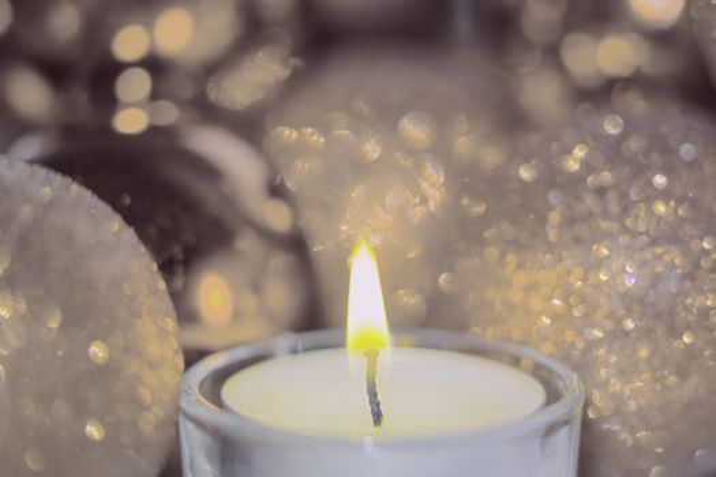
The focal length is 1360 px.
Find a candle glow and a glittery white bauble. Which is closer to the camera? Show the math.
Candle glow: at (366, 303), depth ≈ 17.1 cm
Glittery white bauble: at (388, 162), depth ≈ 19.9 cm
Depths: 17.1 < 19.9
Answer: candle glow
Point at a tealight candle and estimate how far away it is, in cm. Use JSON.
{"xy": [398, 382], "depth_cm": 17.8}
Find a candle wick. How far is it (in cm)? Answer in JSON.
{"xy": [374, 387], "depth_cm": 16.2}
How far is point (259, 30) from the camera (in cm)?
19.6
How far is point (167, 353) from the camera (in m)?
0.194
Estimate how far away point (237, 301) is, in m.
0.203
